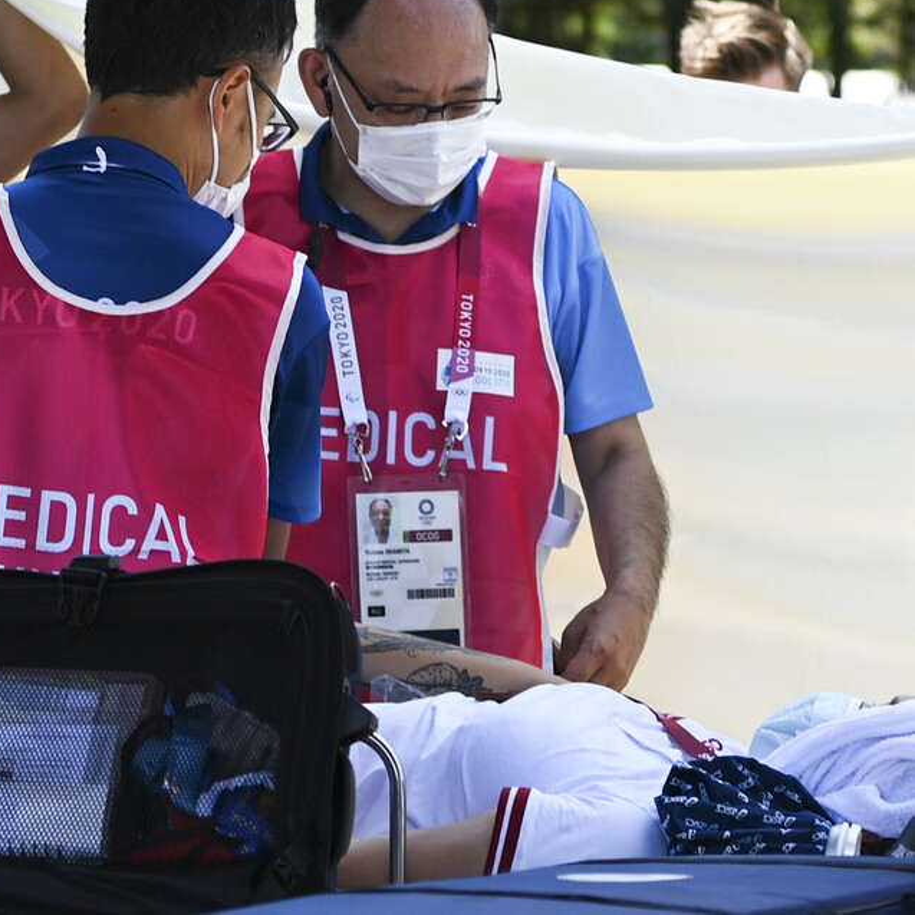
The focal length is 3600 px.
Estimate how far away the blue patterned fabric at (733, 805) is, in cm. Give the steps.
Endpoints: (659, 818), (831, 817)
Actual span ≈ 23.8 cm
Apparent span = √((831 - 659)² + (818 - 817)²) = 172 px
Distance from the camera = focal length · actual span / apparent span = 3600 · 23.8 / 172 = 498.1 cm
